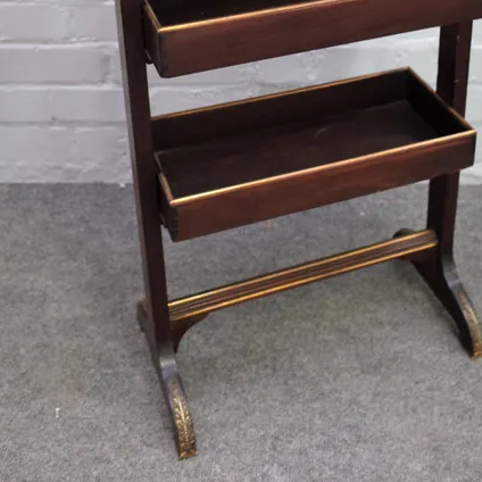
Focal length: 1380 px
The camera depth at the curved splayed foot at (171, 385) is 5 ft.
The longest side of the lower tier shelf at (302, 151) is approximately 1 ft.
The range from the camera to the wooden side leg at (141, 127) is 5 ft.
